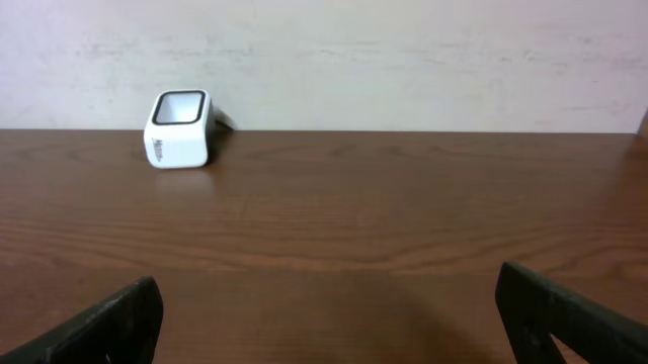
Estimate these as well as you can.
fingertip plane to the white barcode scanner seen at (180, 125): 38.5 cm
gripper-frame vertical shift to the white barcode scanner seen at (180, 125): Down by 5.2 cm
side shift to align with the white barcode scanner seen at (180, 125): Left by 20.3 cm
